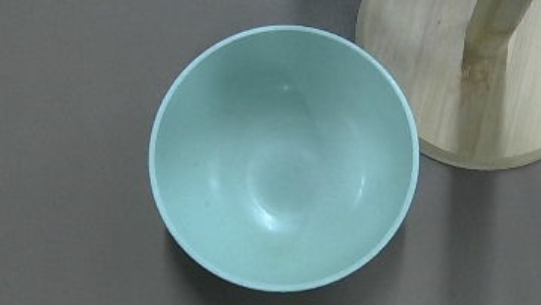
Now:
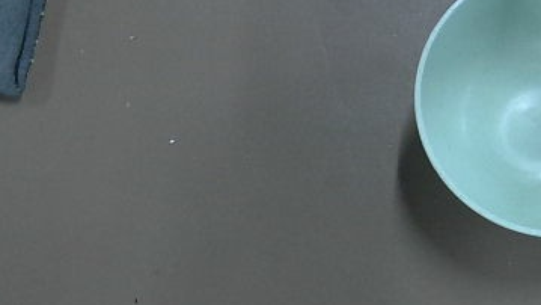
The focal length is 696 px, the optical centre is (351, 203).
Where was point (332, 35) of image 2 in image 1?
[97, 99]
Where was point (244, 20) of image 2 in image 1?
[11, 89]
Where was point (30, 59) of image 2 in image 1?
out of view
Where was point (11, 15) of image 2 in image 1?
out of view
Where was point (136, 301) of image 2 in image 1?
out of view
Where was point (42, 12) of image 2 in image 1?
out of view
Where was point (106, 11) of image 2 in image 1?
out of view
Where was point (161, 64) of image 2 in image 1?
out of view
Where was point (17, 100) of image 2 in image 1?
out of view
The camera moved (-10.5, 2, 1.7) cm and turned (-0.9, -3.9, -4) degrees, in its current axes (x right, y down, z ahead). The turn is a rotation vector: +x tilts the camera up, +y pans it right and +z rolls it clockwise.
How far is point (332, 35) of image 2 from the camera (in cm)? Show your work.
In image 1: (97, 99)
Lens distortion: small
Corrected for the turn = (97, 99) rotated by (0.9, 3.9, 4) degrees = (157, 75)
Parallax in x = 157 - 332 = -175 px
Pixels from centre = 157 - 351 = -194 px
Depth = (focal length × move right - pixels from centre × move ahead) / parallax = (696 × (-10.5) - (-194) × 1.7) / (-175) = (-7308 - (-329.8)) / (-175) = -6978.2 / (-175) = 39.9 cm
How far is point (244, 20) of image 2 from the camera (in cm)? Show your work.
In image 1: (11, 89)
Lens distortion: small
Corrected for the turn = (11, 89) rotated by (0.9, 3.9, 4) degrees = (76, 60)
Parallax in x = 76 - 244 = -168 px
Pixels from centre = 76 - 351 = -275 px
Depth = (focal length × move right - pixels from centre × move ahead) / parallax = (696 × (-10.5) - (-275) × 1.7) / (-168) = (-7308 - (-467.5)) / (-168) = -6840.5 / (-168) = 40.7 cm
